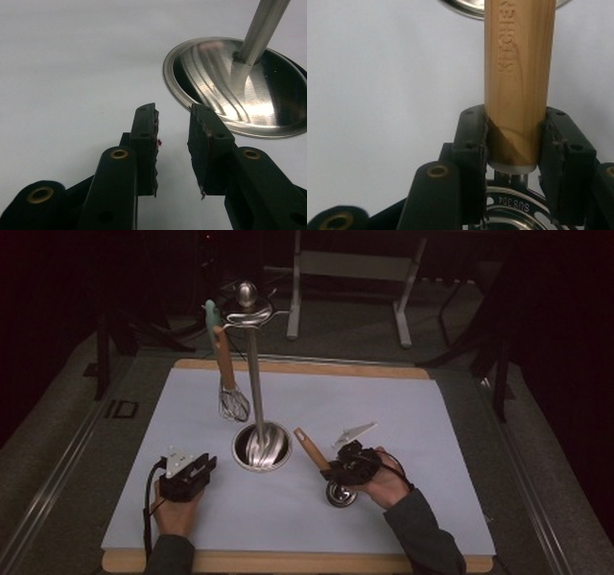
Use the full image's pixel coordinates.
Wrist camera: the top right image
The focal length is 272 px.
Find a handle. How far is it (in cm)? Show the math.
Location: (519, 49)
Edges: (485, 67), (549, 68)
Apparent size = sqrt((549 - 485)^2 + (68 - 67)^2) = 64 px
Actual size: about 2.2 cm
Distance from the camera = focal length * actual size / apparent size = 272 * 2.2 / 64 = 9.4 cm
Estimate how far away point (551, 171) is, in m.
0.09
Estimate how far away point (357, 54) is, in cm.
21.2
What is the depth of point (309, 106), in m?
0.20
